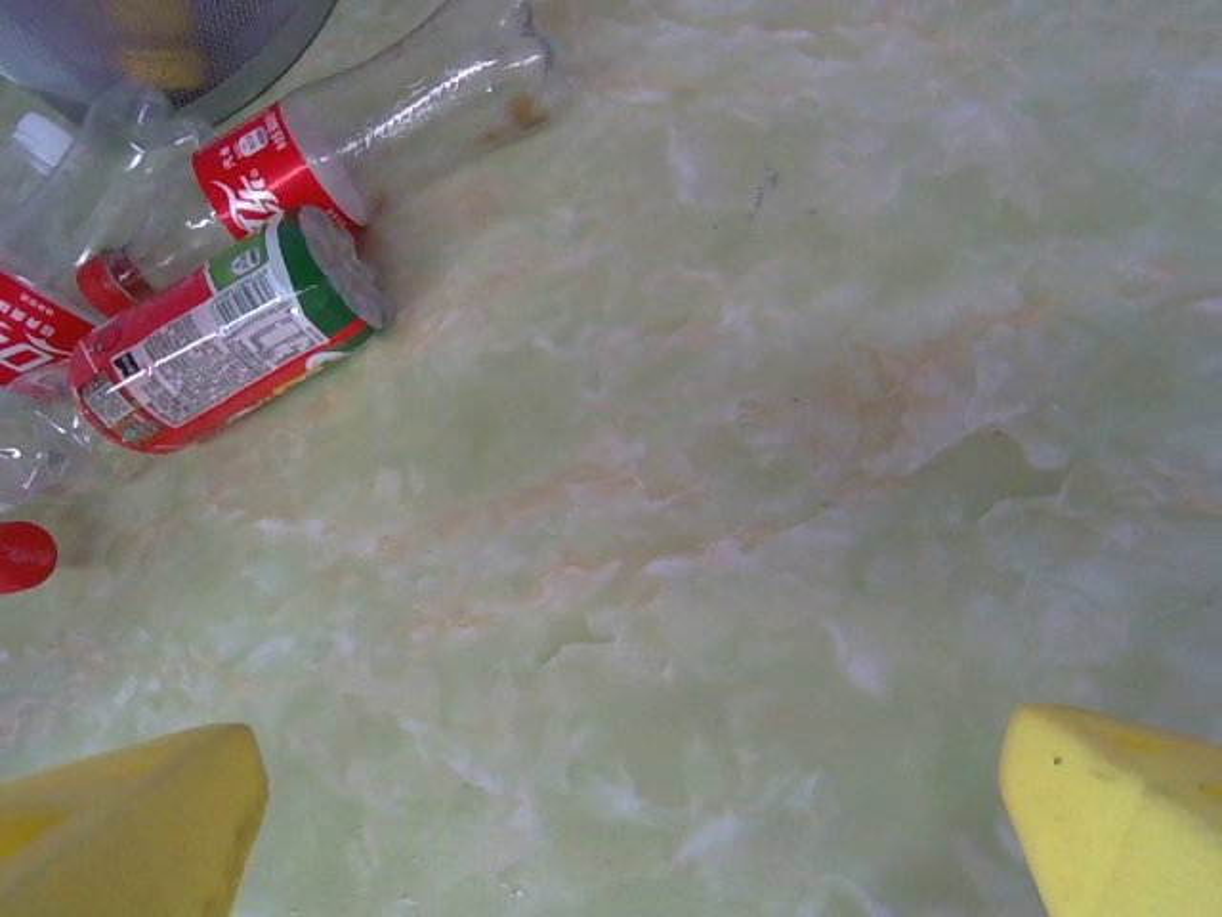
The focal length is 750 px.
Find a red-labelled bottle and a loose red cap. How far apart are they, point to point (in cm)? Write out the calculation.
Red-labelled bottle: at (289, 161), depth ≈ 31.1 cm
Loose red cap: at (23, 554), depth ≈ 31.3 cm
Gap across the image ≈ 20.2 cm
Depth gap = 31.3 - 31.1 = 0.2 cm
Total distance = sqrt(gap across the image^2 + depth gap^2) = sqrt(20.2^2 + 0.2^2) = 20.2 cm
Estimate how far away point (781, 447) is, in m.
0.270
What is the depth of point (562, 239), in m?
0.328
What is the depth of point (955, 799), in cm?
22.1
